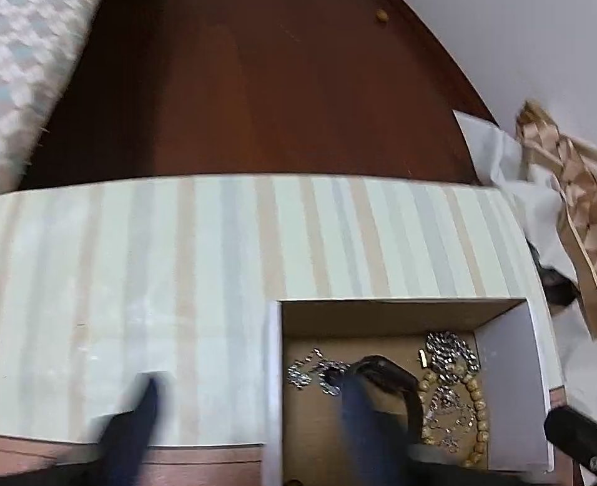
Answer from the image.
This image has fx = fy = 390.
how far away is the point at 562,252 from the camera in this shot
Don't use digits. sixty-six centimetres
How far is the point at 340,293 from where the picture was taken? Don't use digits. twenty-eight centimetres
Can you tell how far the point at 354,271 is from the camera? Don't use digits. thirty centimetres
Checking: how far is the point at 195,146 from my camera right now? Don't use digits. ninety-one centimetres
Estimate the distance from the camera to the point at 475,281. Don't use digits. thirty-one centimetres
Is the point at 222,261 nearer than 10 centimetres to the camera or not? no
